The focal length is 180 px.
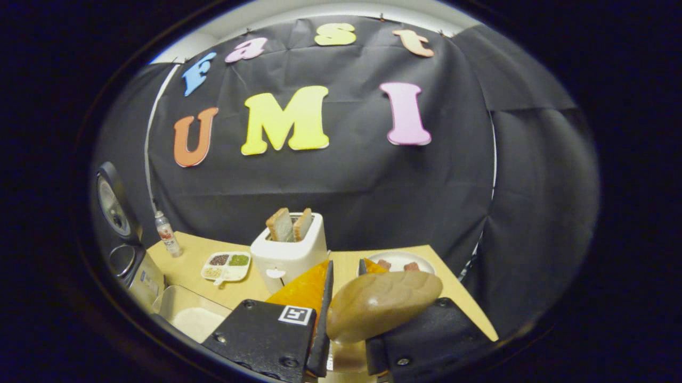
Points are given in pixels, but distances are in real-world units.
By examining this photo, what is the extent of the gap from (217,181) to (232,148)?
6.97 inches

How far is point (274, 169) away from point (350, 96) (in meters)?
0.449

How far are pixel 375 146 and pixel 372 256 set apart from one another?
1.394 ft

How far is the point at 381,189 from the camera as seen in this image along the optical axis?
62.6cm

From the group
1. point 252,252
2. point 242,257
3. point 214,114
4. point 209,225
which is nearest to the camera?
point 252,252

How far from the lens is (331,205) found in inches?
25.15

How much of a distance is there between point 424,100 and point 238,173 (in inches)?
33.32

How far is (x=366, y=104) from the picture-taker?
579 mm

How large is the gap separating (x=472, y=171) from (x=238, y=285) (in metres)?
0.970

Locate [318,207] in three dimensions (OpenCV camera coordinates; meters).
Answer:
(-0.094, 0.051, 0.640)

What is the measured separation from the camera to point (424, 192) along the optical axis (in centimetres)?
62.4

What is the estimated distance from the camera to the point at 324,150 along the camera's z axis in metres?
0.613

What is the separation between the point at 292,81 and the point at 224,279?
866 mm

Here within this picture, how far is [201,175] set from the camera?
1.907 feet

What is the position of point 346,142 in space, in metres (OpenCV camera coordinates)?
(0.010, -0.218, 0.605)

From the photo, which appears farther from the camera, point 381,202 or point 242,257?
point 381,202

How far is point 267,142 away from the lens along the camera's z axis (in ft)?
2.003

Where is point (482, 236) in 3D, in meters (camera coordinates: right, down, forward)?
(0.723, 0.247, 0.648)

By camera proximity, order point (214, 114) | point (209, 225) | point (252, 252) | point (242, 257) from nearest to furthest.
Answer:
point (252, 252) → point (242, 257) → point (214, 114) → point (209, 225)

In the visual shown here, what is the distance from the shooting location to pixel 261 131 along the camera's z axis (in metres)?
0.602

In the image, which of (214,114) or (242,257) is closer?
(242,257)

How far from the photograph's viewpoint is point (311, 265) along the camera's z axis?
0.992 ft

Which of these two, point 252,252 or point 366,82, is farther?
point 366,82
